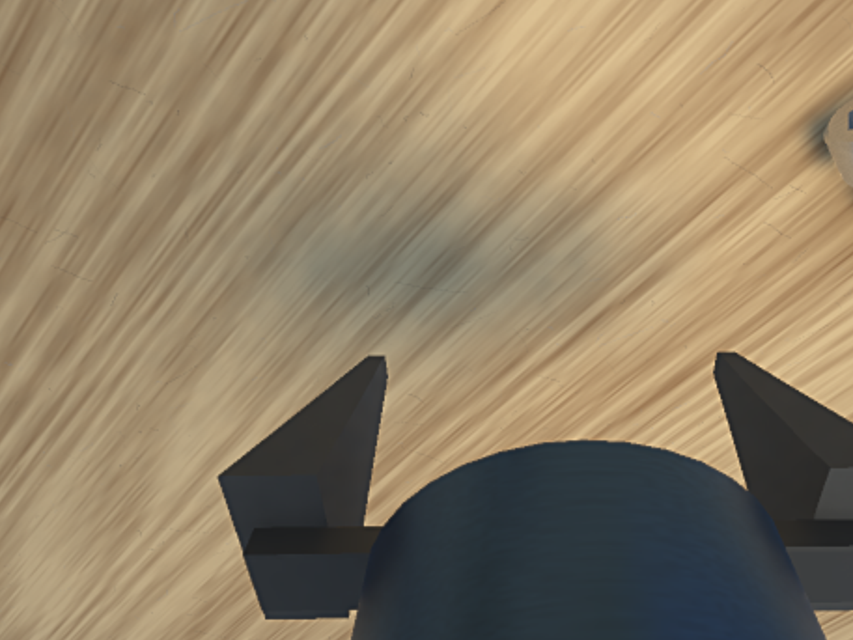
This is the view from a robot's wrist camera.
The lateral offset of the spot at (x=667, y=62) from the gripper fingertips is 38 millimetres to the right.
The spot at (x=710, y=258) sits 92 millimetres from the gripper's fingertips.
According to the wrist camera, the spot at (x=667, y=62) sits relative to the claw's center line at 63 millimetres up.
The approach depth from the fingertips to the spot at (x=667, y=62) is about 64 millimetres.
